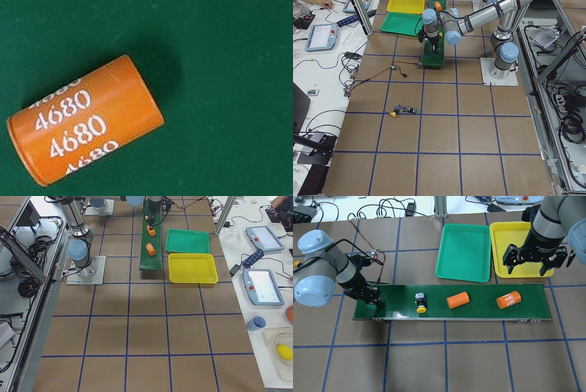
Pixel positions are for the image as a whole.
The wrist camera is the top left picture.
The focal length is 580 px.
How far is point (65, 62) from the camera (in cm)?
35.1
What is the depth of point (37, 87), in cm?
35.4
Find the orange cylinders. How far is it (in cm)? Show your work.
Location: (85, 121)
Edges: (19, 156), (147, 88)
Size in pixels = sqrt((147 - 19)^2 + (156 - 88)^2) = 145 px
Physical size ≈ 8.3 cm
Depth = focal length * physical size / size in pixels = 580 * 8.3 / 145 = 33.2 cm
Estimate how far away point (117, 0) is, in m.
0.343
